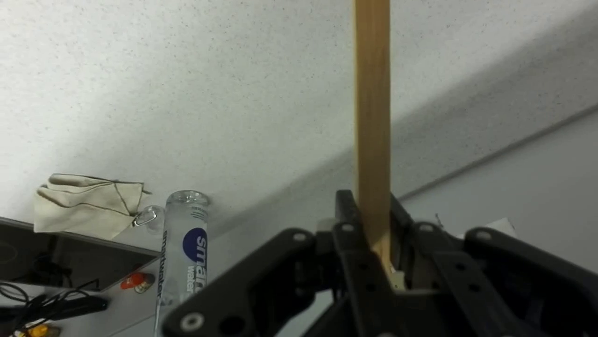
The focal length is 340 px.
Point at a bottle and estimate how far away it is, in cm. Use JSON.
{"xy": [185, 256], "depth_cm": 53.3}
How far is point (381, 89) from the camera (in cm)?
13.0
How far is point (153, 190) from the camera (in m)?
0.596
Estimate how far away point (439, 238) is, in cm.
11.9
